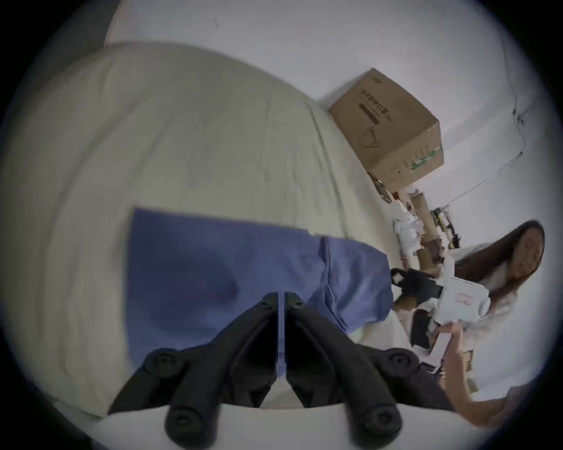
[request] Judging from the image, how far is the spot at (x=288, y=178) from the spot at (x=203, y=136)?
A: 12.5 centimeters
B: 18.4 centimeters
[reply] B
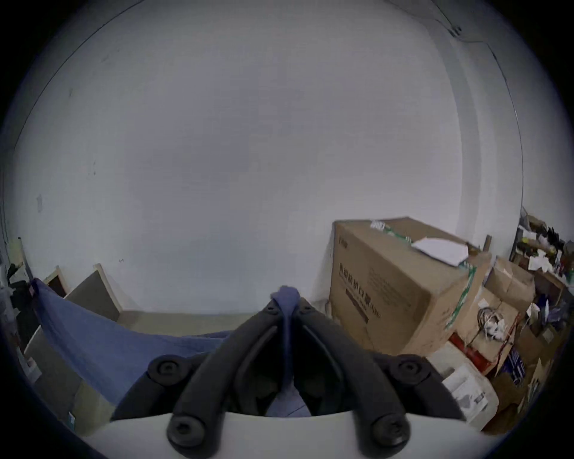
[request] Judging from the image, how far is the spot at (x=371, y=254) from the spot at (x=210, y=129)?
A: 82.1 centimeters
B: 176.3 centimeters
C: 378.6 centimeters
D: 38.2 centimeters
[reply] A
